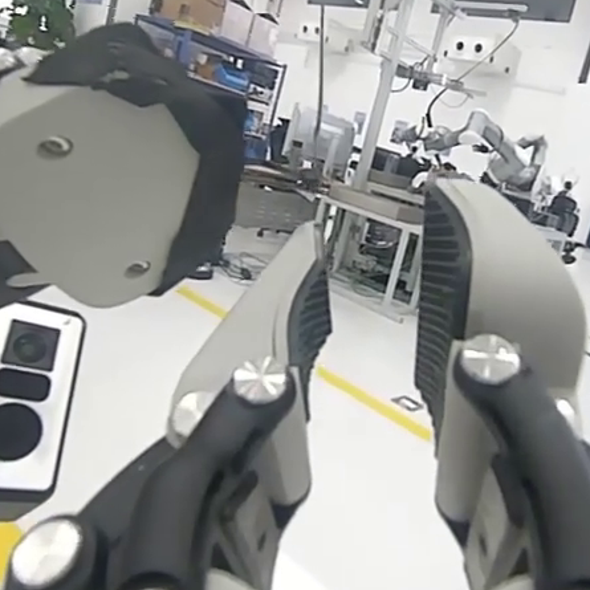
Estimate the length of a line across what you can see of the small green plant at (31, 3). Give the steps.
True span: about 54.2 cm
Edge pixels: (7, 3), (73, 3)
Span in pixels = 73 - 7 = 66 px
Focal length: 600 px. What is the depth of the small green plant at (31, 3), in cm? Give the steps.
Distance = focal length * true span / span in pixels = 600 * 54.2 / 66 = 492.7 cm
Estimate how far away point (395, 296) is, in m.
4.270
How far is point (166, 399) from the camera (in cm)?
207.0
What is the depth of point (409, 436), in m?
2.337
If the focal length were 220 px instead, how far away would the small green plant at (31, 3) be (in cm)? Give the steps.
Distance = focal length * true span / span in pixels = 220 * 54.2 / 66 = 180.7 cm
